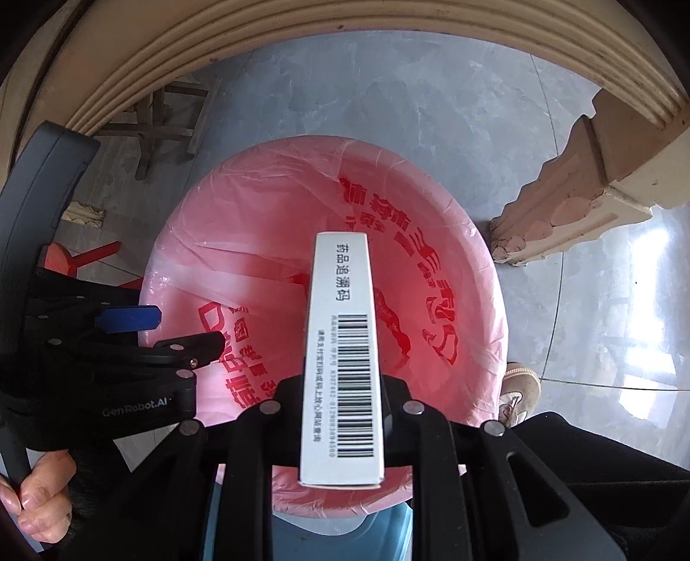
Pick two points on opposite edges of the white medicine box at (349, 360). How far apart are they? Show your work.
True size ≈ 1.9 cm
Edge pixels: (305, 360), (378, 361)
Size in pixels = √((378 - 305)² + (361 - 360)²) = 73 px
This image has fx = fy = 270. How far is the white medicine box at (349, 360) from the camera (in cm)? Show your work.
Distance = focal length × true size / size in pixels = 270 × 1.9 / 73 = 7.0 cm
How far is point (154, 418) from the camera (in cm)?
7.2
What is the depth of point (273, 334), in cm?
33.5
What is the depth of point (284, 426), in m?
0.074
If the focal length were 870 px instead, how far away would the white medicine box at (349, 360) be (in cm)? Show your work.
Distance = focal length × true size / size in pixels = 870 × 1.9 / 73 = 22.6 cm
